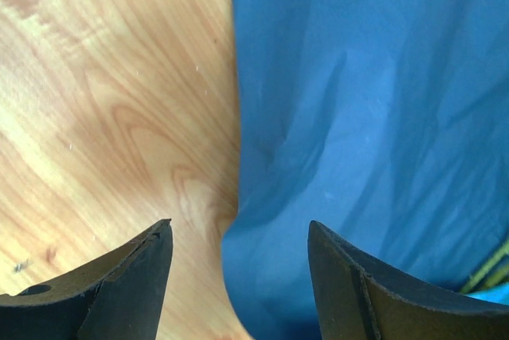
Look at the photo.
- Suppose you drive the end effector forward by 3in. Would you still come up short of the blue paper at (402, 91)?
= Yes.
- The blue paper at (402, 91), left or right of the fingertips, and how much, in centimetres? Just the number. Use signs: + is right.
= 10.2
